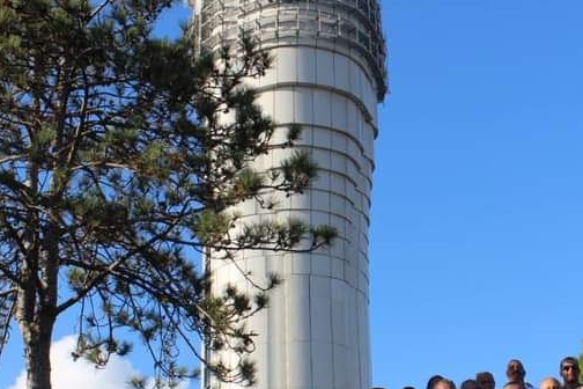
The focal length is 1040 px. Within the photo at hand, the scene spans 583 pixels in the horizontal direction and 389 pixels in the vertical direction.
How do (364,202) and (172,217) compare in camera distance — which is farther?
(364,202)

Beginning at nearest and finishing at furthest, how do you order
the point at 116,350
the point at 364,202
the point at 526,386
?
the point at 526,386
the point at 116,350
the point at 364,202

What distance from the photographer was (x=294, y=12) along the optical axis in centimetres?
2005

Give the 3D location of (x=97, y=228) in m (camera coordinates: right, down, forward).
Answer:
(-1.84, 0.33, 10.26)

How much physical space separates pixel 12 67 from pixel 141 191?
1.71m

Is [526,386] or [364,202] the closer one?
[526,386]

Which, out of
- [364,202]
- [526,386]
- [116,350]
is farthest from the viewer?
[364,202]

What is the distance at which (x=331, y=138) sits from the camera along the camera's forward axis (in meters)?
19.6

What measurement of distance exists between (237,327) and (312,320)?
6.94m

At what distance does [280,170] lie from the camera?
1078cm

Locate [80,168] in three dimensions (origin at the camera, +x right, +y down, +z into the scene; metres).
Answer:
(-2.11, -0.26, 10.82)

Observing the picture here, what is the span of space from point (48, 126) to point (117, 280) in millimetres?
1747

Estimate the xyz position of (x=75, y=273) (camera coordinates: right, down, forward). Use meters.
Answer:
(-2.25, 0.84, 11.26)

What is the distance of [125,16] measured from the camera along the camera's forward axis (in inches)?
428

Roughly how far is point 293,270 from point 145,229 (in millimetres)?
7986

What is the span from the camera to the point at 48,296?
10908 millimetres

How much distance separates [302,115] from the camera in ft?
64.0

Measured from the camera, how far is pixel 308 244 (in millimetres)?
17087

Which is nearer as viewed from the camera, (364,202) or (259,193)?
(259,193)

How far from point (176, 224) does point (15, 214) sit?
1.52 metres

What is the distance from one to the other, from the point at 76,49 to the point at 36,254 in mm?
2091

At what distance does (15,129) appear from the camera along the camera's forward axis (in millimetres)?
11279

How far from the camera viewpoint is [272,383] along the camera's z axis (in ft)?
58.2
